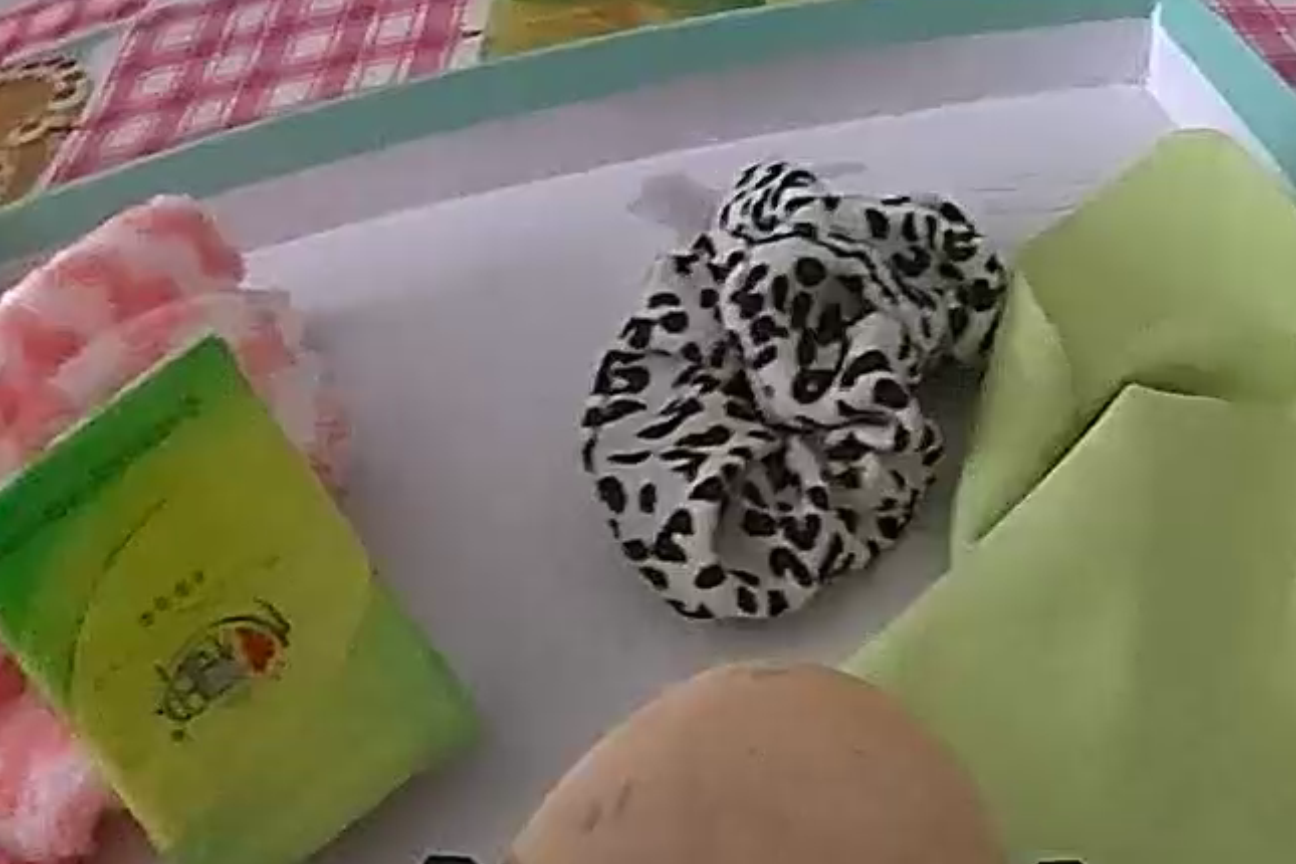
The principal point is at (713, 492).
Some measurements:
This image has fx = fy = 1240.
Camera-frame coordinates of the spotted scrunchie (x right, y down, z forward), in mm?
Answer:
2, -19, 177
